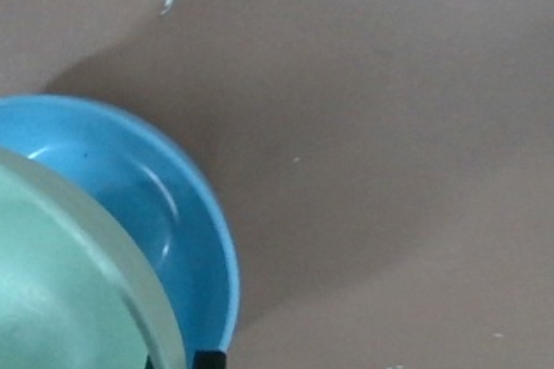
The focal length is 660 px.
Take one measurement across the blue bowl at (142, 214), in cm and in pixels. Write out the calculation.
Actual size ≈ 10.7 cm
Opposite edges: (16, 98), (237, 312)
Size in pixels = √((237 - 16)² + (312 - 98)²) = 308 px
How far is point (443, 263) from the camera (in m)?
0.272
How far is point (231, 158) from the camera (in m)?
0.269
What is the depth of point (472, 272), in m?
0.271
